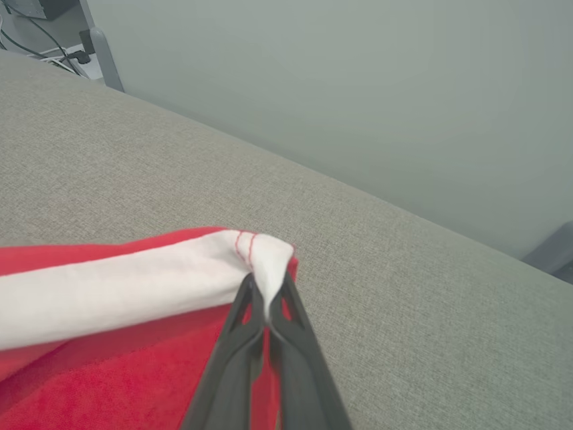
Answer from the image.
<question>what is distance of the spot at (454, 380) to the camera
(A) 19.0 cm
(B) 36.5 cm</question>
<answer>A</answer>
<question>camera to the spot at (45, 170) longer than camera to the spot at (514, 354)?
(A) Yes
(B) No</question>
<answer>A</answer>
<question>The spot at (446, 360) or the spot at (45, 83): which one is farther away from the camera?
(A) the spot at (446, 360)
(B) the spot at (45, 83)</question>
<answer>B</answer>
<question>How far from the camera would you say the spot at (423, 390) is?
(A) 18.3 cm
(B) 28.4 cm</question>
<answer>A</answer>
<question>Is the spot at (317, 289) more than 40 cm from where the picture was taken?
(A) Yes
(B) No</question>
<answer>B</answer>
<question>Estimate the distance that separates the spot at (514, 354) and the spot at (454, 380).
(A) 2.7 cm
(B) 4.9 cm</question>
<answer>B</answer>
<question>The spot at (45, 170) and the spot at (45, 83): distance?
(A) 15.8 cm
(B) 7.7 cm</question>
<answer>A</answer>
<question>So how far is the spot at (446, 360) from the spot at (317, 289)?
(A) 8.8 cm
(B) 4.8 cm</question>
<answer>A</answer>
